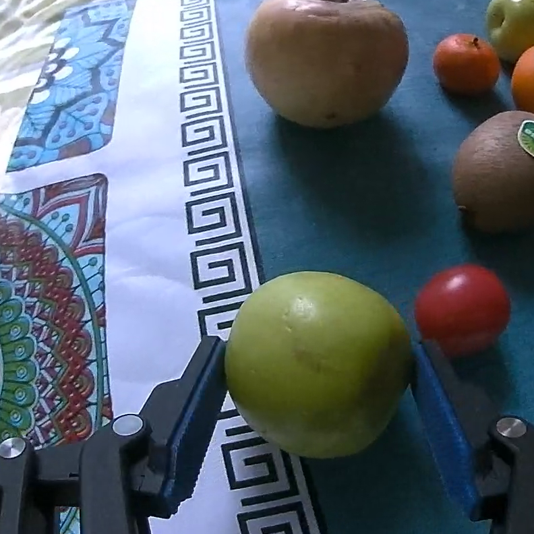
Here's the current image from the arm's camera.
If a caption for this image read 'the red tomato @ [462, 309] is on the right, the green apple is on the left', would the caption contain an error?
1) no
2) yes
1) no
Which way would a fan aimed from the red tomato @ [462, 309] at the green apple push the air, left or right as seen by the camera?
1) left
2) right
1) left
